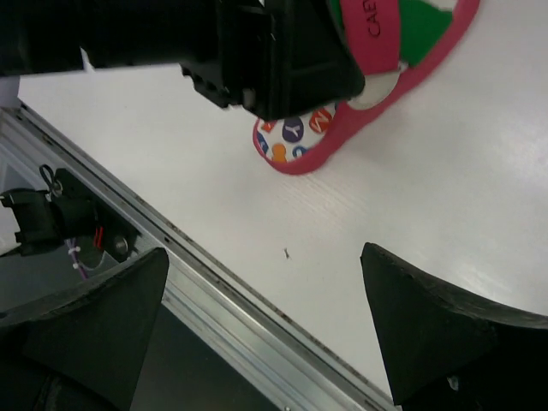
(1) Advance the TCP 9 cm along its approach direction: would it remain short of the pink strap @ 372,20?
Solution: yes
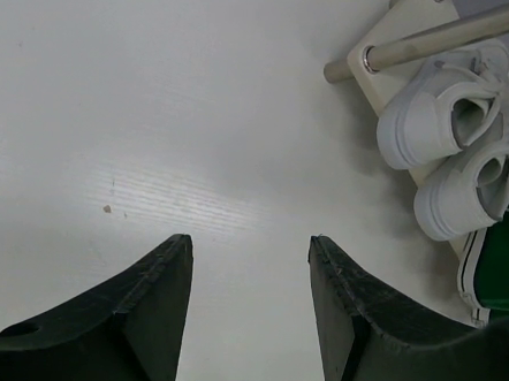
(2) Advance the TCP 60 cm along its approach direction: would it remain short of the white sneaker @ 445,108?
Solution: no
